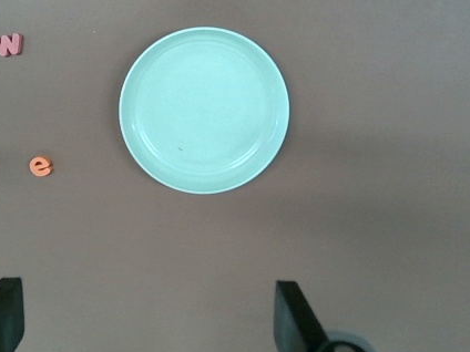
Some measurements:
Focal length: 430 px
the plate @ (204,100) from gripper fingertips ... 0.369 meters
